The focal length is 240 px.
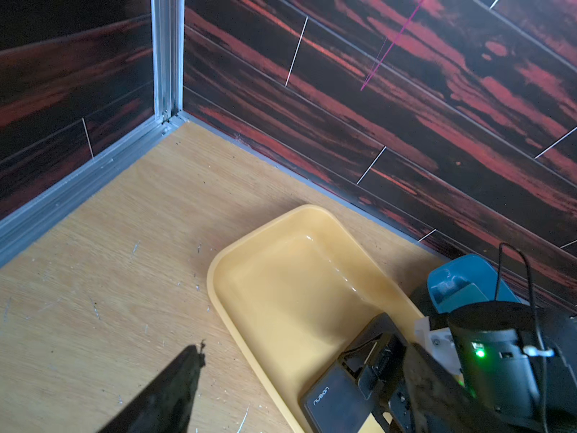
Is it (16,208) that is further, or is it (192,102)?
(192,102)

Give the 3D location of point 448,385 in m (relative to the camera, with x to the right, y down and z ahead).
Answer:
(0.047, 0.046, 0.069)

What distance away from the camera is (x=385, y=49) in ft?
1.19

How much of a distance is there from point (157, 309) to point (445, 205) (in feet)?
1.84

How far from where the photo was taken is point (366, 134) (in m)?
0.46

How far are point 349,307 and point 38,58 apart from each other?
531mm

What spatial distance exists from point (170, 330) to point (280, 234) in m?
0.21

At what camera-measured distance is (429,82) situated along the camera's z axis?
0.37m

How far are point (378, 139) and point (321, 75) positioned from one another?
0.497ft

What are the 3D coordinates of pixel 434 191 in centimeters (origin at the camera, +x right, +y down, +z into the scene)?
(30.5, -4.9, 49.5)

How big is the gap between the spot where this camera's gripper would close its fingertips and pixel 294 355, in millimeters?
282

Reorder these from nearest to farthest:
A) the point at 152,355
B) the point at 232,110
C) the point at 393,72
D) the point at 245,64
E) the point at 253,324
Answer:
the point at 152,355
the point at 253,324
the point at 393,72
the point at 245,64
the point at 232,110

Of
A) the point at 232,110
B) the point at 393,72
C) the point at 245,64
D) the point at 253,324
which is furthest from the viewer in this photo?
the point at 232,110

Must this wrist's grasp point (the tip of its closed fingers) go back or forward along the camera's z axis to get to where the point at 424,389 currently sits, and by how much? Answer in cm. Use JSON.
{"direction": "back", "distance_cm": 1.9}

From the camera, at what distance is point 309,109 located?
0.46m

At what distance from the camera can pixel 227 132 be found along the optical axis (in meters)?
0.55

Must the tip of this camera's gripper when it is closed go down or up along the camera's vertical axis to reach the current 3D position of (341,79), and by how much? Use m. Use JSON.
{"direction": "up", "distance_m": 0.267}

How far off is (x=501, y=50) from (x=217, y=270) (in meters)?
0.47

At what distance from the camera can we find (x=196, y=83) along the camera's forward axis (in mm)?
491

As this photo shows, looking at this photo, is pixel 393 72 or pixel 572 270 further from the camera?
pixel 572 270

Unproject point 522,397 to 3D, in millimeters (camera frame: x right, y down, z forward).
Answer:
(137, 100, 136)

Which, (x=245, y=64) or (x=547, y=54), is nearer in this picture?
(x=547, y=54)

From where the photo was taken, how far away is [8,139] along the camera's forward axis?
1.015 ft

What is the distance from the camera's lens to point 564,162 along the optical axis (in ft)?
1.28

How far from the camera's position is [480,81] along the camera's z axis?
1.157 ft

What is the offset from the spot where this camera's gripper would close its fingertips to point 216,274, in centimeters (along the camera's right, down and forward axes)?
(-9.7, 2.1, 23.0)

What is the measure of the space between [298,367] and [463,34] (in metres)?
0.49
